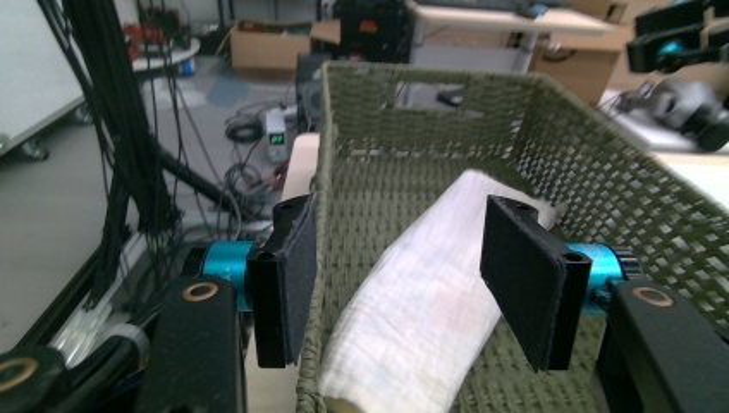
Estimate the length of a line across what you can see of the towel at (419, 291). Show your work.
True span ≈ 9.6 cm
Endpoints: (374, 267), (490, 330)
Span in pixels = √((490 - 374)² + (330 - 267)²) = 132 px
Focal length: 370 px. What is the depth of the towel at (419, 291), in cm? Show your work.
Distance from the camera = focal length × true span / span in pixels = 370 × 9.6 / 132 = 26.9 cm
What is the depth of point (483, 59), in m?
1.95
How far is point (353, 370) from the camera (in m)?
0.21
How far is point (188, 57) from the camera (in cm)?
247.6
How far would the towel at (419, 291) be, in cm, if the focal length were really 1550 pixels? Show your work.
Distance from the camera = focal length × true span / span in pixels = 1550 × 9.6 / 132 = 112.7 cm
